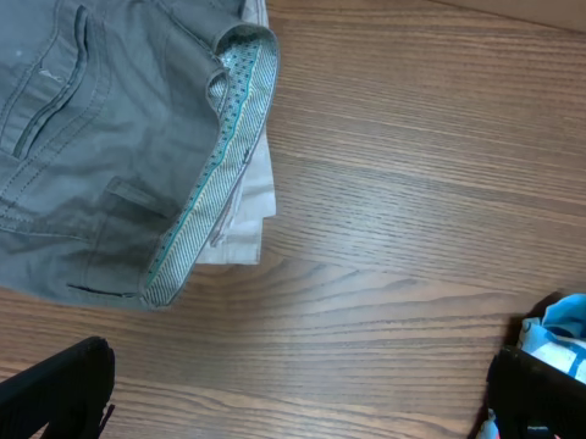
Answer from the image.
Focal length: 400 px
range the point at (519, 229) to the grey trousers at (22, 134) (cm) = 39.9
the point at (374, 401) / the point at (368, 244) distance (cm) = 14.0
far object the grey trousers at (22, 134) vs the point at (374, 401) = point at (374, 401)
